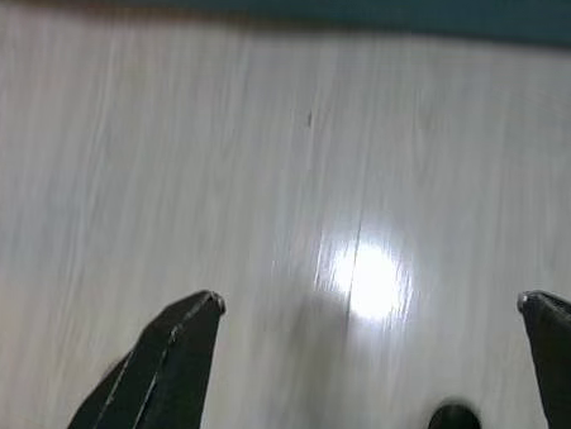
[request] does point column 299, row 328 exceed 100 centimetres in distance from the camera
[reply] no
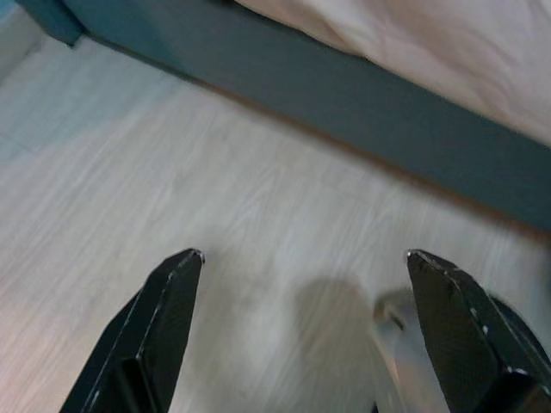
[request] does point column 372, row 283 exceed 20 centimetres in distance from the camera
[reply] yes
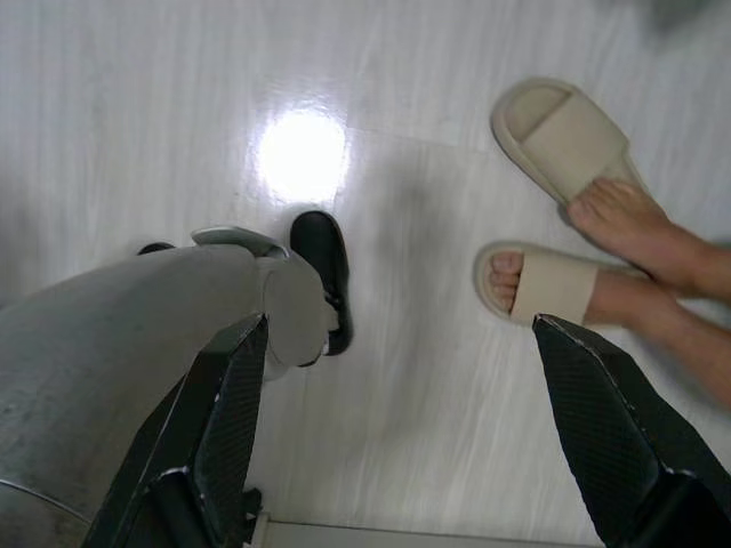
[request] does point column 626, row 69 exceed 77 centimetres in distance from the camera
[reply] no
